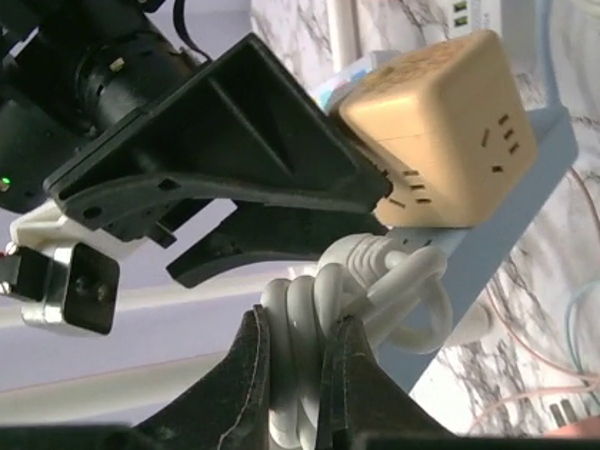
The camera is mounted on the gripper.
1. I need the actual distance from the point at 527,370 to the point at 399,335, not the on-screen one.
28.8 centimetres
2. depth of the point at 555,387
37.5 centimetres
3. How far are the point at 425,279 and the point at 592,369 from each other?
25.3 centimetres
